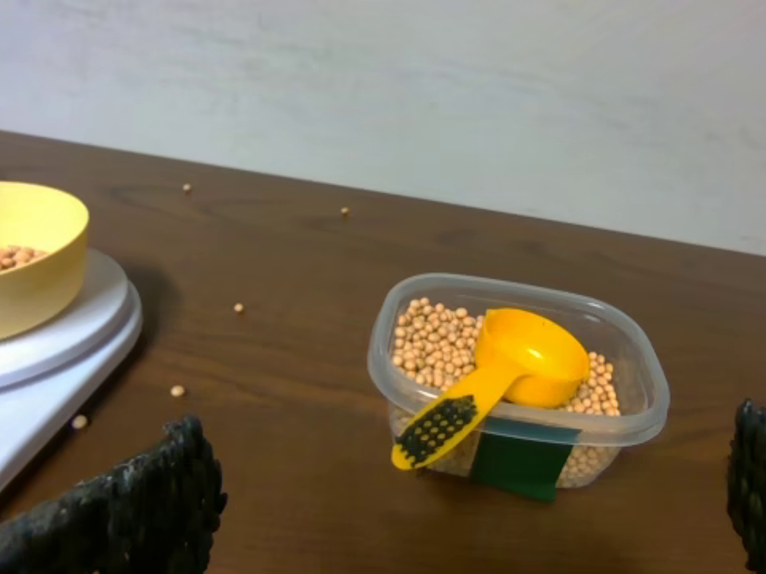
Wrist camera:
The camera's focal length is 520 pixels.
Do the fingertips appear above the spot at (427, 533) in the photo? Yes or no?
yes
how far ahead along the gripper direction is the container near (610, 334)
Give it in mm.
213 mm
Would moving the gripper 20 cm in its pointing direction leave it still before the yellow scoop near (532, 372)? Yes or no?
no
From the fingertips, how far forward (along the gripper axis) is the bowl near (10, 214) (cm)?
22.6 cm
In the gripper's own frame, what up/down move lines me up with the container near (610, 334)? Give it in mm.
down: 93 mm
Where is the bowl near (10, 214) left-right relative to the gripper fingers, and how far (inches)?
left: 10.8 in
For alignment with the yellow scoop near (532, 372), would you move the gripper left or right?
right
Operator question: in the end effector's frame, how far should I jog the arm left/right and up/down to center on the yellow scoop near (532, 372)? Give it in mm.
right: 35 mm, then down: 79 mm
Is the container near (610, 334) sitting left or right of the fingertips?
right
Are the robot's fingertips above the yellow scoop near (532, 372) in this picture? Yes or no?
no
